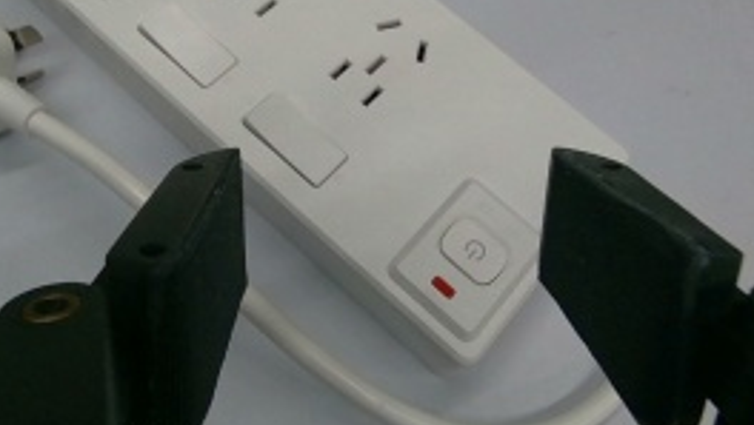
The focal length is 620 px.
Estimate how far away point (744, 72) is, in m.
0.236
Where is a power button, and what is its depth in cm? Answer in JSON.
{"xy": [475, 246], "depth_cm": 16.8}
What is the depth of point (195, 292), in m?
0.078
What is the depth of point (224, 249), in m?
0.092
